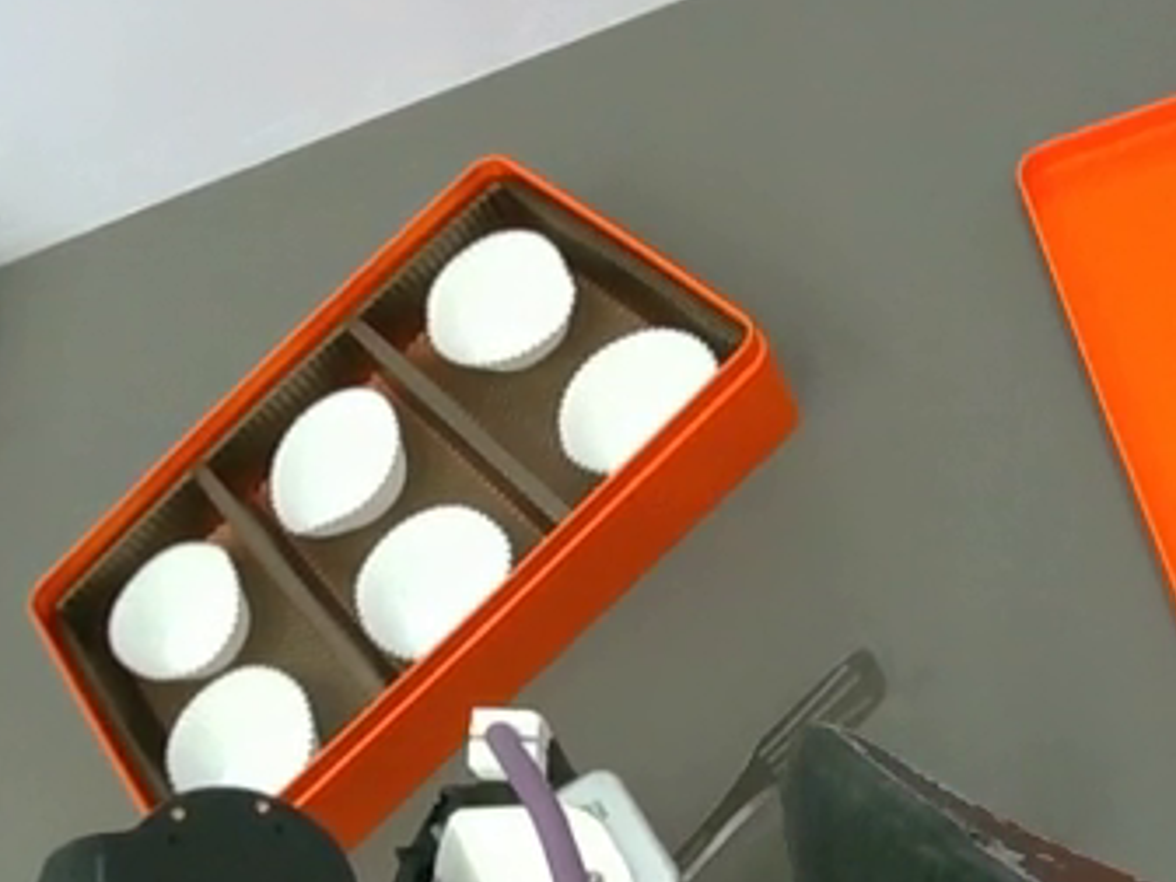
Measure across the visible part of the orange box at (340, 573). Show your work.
Physical size ≈ 32.4 cm
Edges: (126, 780), (666, 262)
Size in the image = √((666 − 126)² + (780 − 262)²) = 748 px
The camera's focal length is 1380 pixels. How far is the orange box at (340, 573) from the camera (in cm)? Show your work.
Distance from the camera = focal length × physical size ÷ size in the image = 1380 × 32.4 ÷ 748 = 59.8 cm
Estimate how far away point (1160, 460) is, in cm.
49.5
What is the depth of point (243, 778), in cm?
58.5
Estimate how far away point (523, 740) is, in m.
0.36
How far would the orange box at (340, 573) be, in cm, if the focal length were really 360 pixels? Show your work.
Distance from the camera = focal length × physical size ÷ size in the image = 360 × 32.4 ÷ 748 = 15.6 cm
